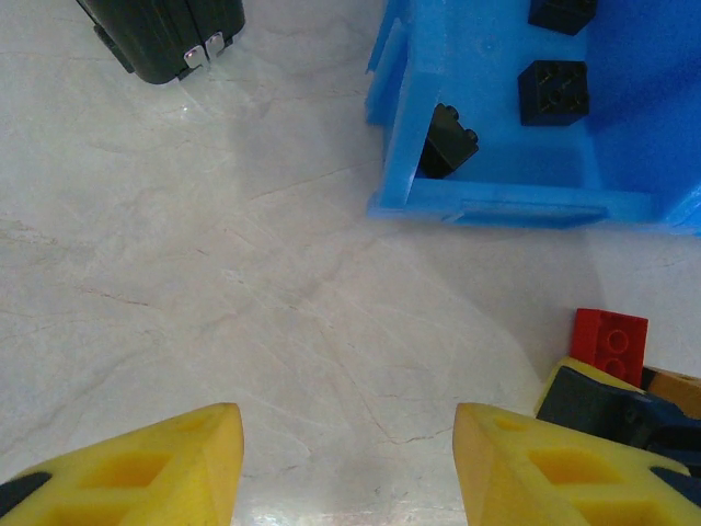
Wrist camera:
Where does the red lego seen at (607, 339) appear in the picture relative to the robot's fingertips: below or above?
above
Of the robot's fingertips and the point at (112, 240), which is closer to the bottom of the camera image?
the robot's fingertips
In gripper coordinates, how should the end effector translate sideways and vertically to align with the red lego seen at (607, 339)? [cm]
right: 14.7 cm; down: 7.0 cm
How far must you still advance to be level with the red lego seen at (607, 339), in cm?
approx. 12.8 cm
